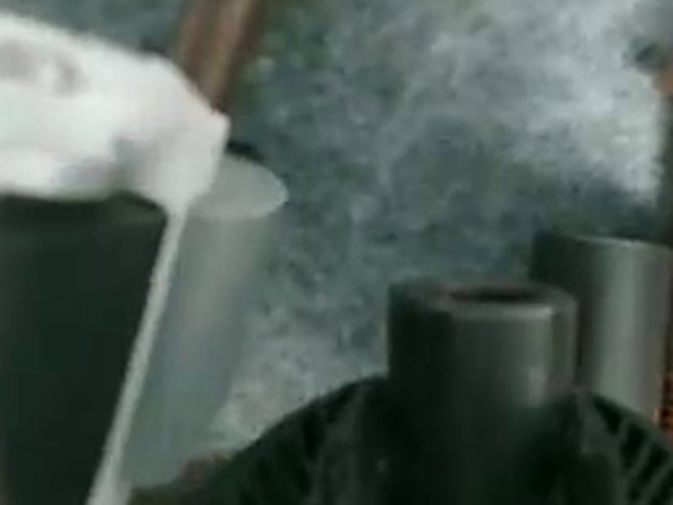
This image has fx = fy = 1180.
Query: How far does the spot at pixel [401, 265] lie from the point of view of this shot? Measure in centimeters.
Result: I'd say 16 centimeters.
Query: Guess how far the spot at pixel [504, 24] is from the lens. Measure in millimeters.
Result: 157 millimeters or so.
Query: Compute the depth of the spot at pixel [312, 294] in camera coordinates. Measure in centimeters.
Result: Maybe 16 centimeters.
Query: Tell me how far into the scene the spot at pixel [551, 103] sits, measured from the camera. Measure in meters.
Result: 0.16 meters.
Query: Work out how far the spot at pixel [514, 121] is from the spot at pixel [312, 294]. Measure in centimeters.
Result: About 4 centimeters, straight-line.
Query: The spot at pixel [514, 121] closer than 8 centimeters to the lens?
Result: no
